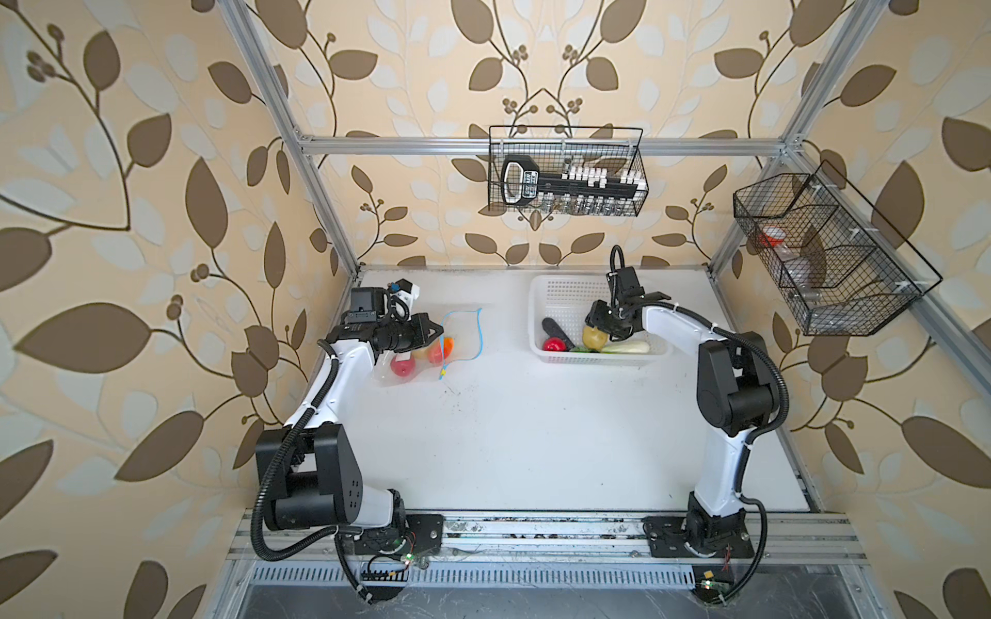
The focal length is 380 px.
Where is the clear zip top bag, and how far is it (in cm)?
(461, 339), 107.0 cm
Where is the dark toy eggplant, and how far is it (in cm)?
(553, 329), 102.6 cm
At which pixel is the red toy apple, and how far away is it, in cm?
(403, 368), 94.9 cm
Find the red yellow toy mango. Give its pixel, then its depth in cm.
(442, 347), 84.7 cm
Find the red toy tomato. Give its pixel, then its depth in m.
(554, 344), 0.970 m
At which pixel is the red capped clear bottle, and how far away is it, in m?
(772, 235), 0.821 m
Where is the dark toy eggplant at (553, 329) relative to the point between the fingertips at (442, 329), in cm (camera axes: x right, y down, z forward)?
26.9, 1.0, 17.1
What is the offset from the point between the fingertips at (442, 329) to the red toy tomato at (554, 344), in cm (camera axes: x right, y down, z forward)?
26.7, 4.5, 11.4
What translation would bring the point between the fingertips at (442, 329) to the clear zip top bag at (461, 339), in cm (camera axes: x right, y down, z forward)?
1.7, 4.1, 21.4
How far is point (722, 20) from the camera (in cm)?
74.6
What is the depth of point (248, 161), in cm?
79.0
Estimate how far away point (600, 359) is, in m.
0.952
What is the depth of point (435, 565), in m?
0.723
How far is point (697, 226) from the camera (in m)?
1.131
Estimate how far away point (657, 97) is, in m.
0.860
